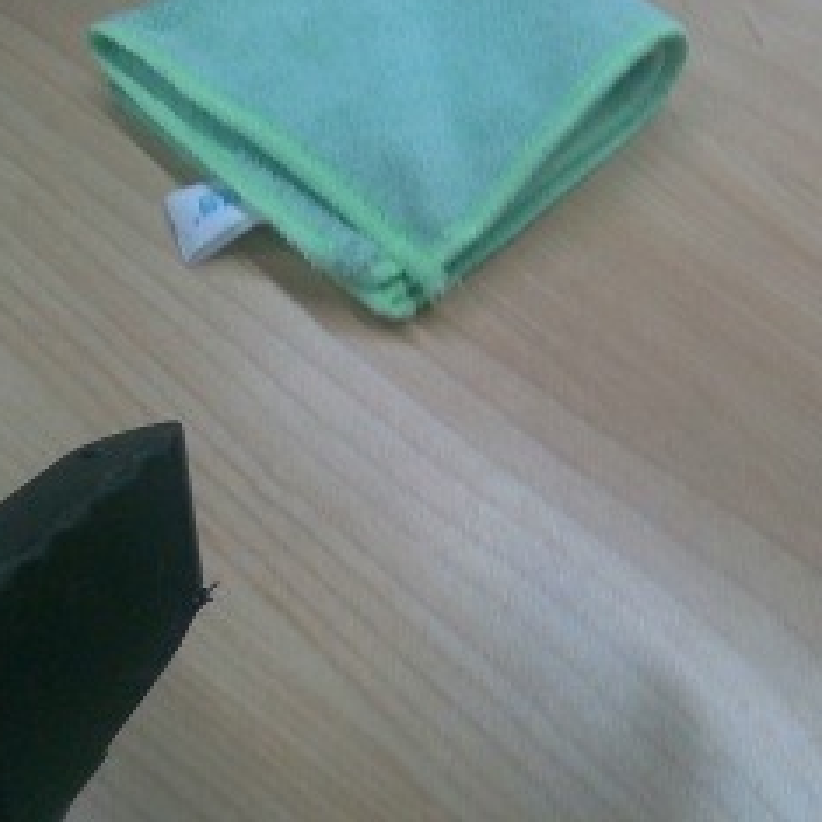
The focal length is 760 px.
(1) From what you can see, is the white tag narrow enough to fit between fingers opened to 40 mm? Yes or no?
Solution: yes
(2) in this photo, which way does the white tag have to slide to end up at the towel near (x=400, y=113): right or left?
Solution: right
